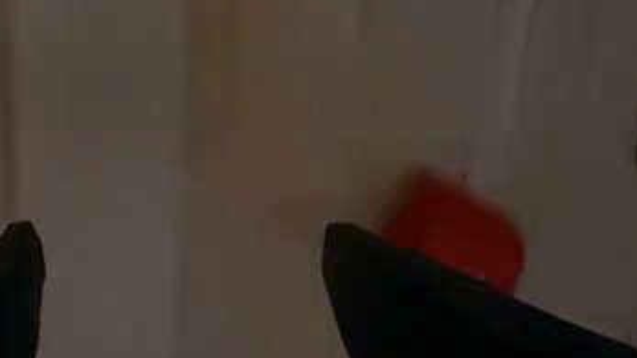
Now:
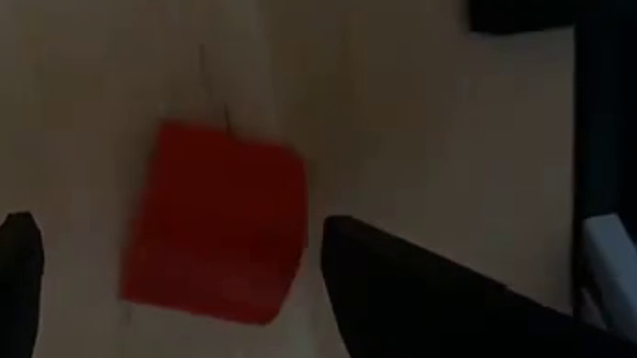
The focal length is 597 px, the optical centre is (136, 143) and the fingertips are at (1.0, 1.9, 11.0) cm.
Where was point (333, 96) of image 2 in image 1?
[538, 182]
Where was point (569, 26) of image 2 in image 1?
out of view
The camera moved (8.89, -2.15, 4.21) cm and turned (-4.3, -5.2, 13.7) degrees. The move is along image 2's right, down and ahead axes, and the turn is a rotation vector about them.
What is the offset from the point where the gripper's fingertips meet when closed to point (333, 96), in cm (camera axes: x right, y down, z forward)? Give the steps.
Match in image 1: (538, 182)
Lens distortion: small
With the camera's turn undone = (538, 182) rotated by (4.3, 5.2, -13.7) degrees = (616, 29)
Parallax in x = 616 - 333 = 283 px
Pixels from centre = 616 - 136 = 480 px
Depth = (focal length * move right - pixels from centre * move ahead) / parallax = (597 * 8.89 - 480 * 4.21) / 283 = (5307.33 - 2020.8) / 283 = 3286.53 / 283 = 11.6 cm
Right of the camera = (x - centre x) * depth / focal length = (333 - 136) * 11.6 / 597 = 3.8 cm
Down from the camera = (y - centre y) * depth / focal length = (96 - 143) * 11.6 / 597 = -0.9 cm
Offset = (right, down, depth) - fingertips = (3.8, -0.9, 11.6) - (1.0, 1.9, 11.0) = (2.8, -2.8, 0.6) cm
Would closing now pinch that exact spot? no
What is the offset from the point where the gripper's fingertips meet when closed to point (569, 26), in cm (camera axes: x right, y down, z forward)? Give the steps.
Match in image 1: out of view, so can't triangulate
Estimated depth: about 10.2 cm
Right of the camera = (x - centre x) * depth / focal length = (569 - 136) * 10.2 / 597 = 7.4 cm
Down from the camera = (y - centre y) * depth / focal length = (26 - 143) * 10.2 / 597 = -2.0 cm
Offset = (right, down, depth) - fingertips = (7.4, -2.0, 10.2) - (1.0, 1.9, 11.0) = (6.4, -3.9, -0.8) cm
Would closing now pinch that exact spot? no
